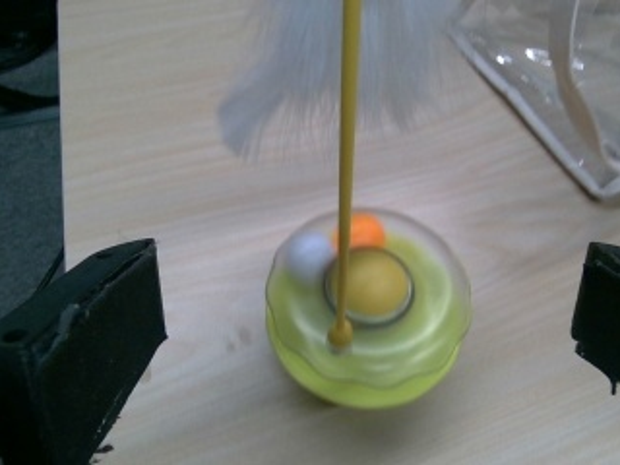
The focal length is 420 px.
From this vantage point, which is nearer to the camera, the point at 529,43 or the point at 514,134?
the point at 514,134

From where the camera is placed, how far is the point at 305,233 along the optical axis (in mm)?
189

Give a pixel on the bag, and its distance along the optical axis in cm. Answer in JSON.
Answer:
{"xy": [619, 107], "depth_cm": 31.7}

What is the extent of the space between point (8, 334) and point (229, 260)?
0.605 feet

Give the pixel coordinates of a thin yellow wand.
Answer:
(345, 175)

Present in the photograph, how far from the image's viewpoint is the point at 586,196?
27.2 cm

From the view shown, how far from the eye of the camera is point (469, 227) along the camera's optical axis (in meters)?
0.26

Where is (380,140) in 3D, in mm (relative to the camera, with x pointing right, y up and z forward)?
(50, 65, 295)

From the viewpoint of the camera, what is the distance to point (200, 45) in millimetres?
348

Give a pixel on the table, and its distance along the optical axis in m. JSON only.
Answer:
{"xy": [171, 146], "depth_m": 0.289}

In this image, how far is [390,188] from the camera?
0.892 ft

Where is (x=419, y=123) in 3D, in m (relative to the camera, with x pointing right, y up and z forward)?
(0.081, 0.080, 0.305)

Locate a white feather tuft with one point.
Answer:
[307, 66]

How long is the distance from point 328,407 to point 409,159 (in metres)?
0.17

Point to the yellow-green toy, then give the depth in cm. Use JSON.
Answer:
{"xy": [365, 309], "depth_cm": 16.6}

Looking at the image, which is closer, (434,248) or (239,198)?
(434,248)

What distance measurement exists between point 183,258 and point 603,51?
0.39 m

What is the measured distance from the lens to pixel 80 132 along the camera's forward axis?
0.967 feet

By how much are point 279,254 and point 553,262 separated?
170 mm

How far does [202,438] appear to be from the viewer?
0.636 ft

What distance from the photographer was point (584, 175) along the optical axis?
0.27 meters

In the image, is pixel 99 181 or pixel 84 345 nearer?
pixel 84 345
